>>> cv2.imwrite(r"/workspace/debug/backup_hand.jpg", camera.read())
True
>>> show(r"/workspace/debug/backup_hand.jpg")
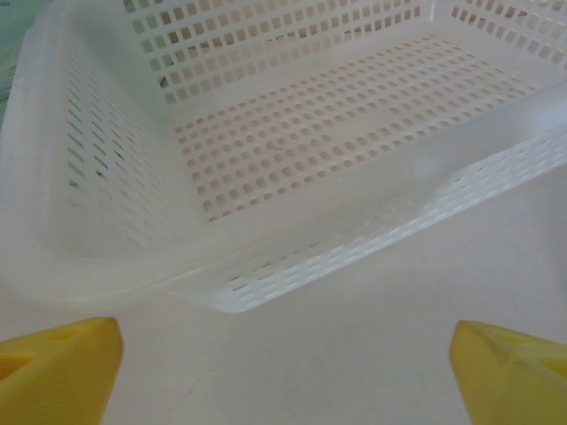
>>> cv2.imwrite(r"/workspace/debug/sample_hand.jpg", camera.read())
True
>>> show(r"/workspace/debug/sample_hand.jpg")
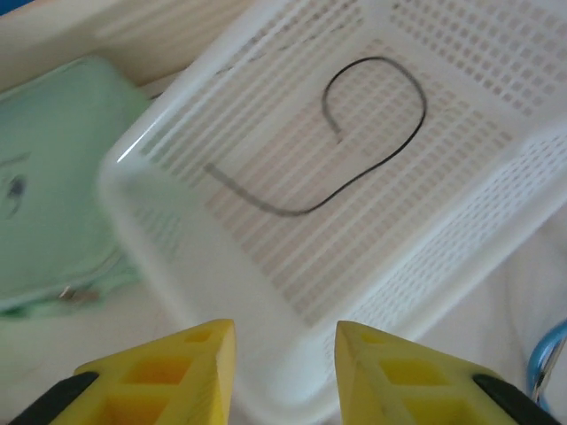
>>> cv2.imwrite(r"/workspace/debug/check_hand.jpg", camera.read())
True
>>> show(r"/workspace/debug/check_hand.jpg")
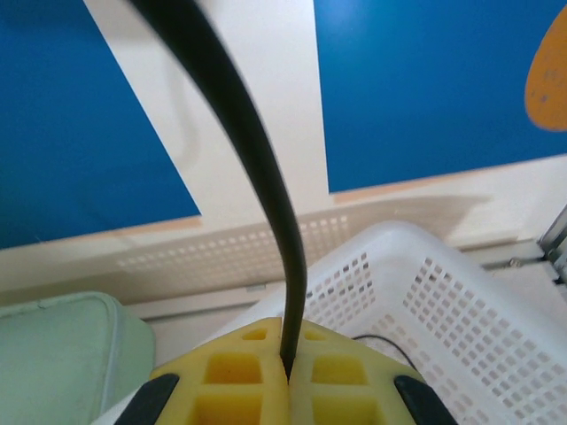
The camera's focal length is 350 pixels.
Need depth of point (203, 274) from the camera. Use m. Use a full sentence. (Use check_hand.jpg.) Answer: The camera depth at point (203, 274) is 0.420 m.
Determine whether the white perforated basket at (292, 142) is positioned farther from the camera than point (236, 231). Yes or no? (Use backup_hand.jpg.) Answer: yes
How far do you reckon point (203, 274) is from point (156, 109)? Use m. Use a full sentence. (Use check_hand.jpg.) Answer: The actual distance between point (203, 274) and point (156, 109) is close to 0.231 m.
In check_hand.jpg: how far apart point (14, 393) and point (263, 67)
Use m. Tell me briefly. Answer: Straight-line distance, point (14, 393) to point (263, 67): 0.337 m.
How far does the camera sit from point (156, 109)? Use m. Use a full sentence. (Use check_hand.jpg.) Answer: The distance between the lens and point (156, 109) is 0.243 m.
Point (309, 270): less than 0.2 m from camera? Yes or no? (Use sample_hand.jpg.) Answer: no
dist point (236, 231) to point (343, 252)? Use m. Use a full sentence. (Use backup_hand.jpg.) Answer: The estimated distance from point (343, 252) to point (236, 231) is 0.094 m.
